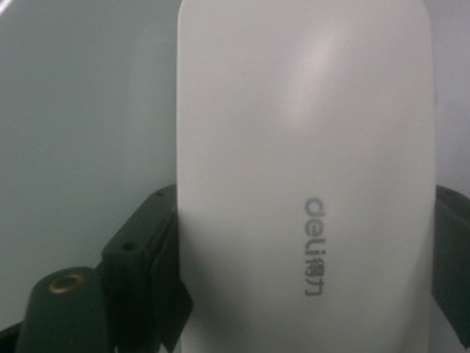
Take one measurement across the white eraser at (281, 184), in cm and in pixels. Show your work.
True size: about 6.0 cm
Opposite edges: (178, 184), (433, 184)
Apparent size = 433 - 178 = 255 px
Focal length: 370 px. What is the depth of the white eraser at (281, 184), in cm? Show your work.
Distance from the camera = focal length * true size / apparent size = 370 * 6.0 / 255 = 8.7 cm
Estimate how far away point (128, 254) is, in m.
0.066
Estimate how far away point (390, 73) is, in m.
0.086
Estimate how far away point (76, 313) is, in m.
0.059
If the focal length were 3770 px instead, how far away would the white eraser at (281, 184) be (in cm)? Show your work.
Distance from the camera = focal length * true size / apparent size = 3770 * 6.0 / 255 = 88.7 cm
